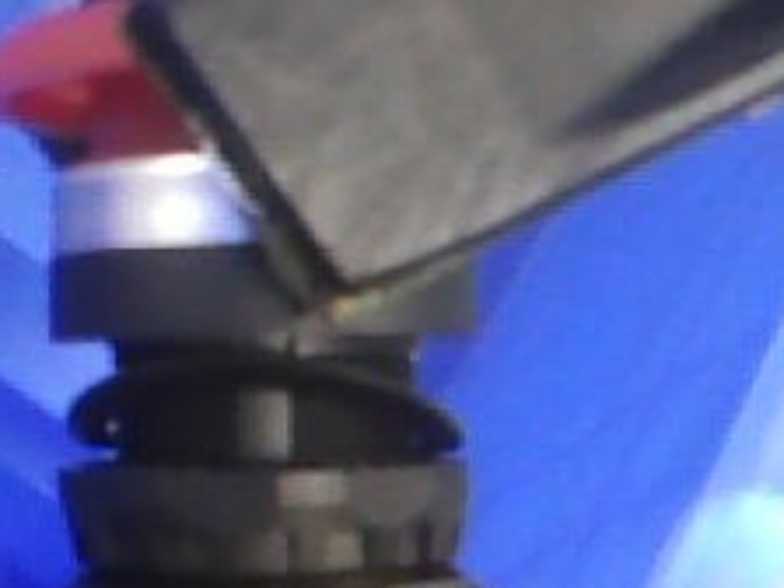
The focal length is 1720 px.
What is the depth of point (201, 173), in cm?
11.1
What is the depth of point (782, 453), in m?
0.25
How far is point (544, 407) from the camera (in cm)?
35.0
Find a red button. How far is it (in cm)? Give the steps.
Pixel: (71, 64)
Edges: (35, 18), (105, 159)
Size in the image = sqrt((105 - 35)**2 + (159 - 18)**2) = 157 px
True size ~ 1.0 cm
Distance = focal length * true size / size in the image = 1720 * 1.0 / 157 = 11.0 cm
